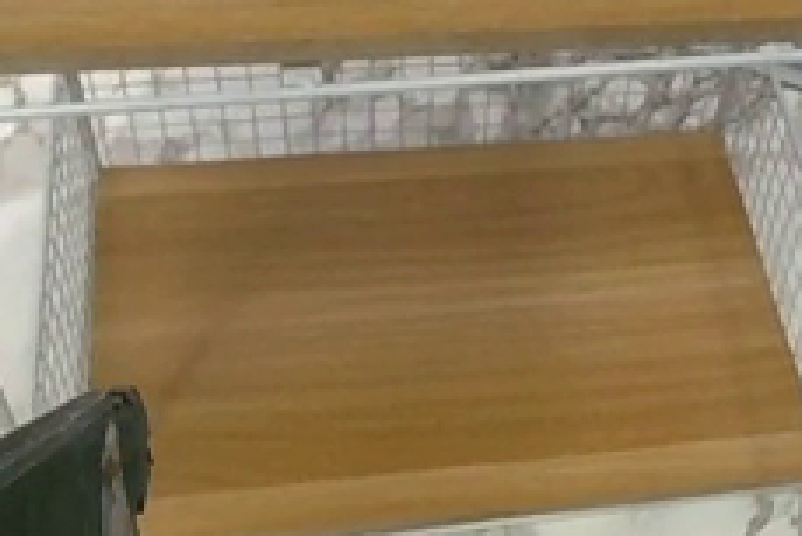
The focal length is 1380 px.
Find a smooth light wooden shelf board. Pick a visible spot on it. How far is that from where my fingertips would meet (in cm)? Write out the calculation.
Where the fingertips would meet: pixel (524, 425), depth ≈ 14.9 cm
Smooth light wooden shelf board: pixel (369, 341), depth ≈ 57.2 cm
Forward = object depth - fingertip depth = 57.2 - 14.9 = 42.3 cm
Right of the fingertips ≈ -8.3 cm
Down from the fingertips ≈ 1.9 cm
Straight-line distance = √(forward² + right² + down²) = √(42.3² + (-8.3)² + 1.9²) = 43.1 cm
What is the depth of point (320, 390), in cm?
55.5
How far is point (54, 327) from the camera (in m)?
0.57
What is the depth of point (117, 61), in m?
0.34
